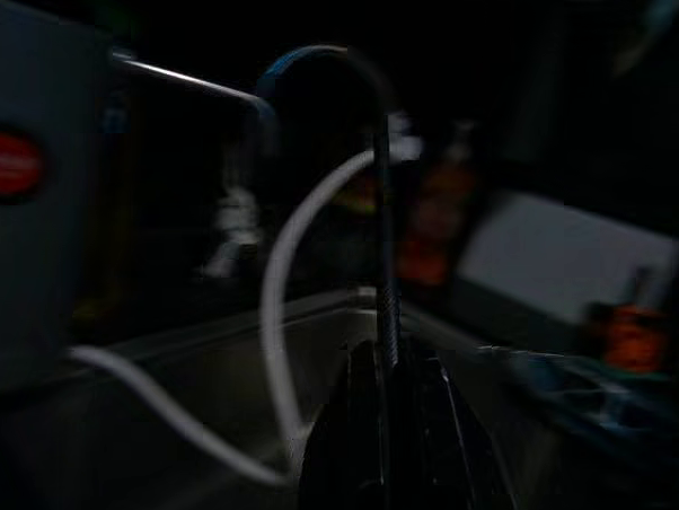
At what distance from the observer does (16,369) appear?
0.313 m

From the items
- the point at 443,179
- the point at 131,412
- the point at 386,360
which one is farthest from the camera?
the point at 443,179

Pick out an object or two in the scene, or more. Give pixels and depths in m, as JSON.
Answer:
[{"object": "stick", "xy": [386, 270], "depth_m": 0.118}]

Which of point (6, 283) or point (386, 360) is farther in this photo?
point (6, 283)

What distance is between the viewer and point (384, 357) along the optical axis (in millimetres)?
99

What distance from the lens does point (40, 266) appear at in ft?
0.971

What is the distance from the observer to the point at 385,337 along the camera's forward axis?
0.102m

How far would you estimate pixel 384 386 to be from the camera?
3.59 inches

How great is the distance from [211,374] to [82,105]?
270 millimetres

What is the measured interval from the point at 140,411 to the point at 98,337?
0.074 metres

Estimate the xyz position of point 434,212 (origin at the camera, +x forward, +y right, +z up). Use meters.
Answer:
(0.686, 0.144, 0.063)

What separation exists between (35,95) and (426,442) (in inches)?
11.18

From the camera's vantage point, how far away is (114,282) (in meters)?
0.407

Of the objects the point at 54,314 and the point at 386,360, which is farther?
the point at 54,314

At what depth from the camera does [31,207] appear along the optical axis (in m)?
0.276

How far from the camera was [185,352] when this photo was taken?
1.434 ft

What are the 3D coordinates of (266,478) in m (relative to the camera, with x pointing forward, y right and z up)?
(0.390, -0.062, -0.192)

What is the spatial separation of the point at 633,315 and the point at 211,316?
0.528 meters
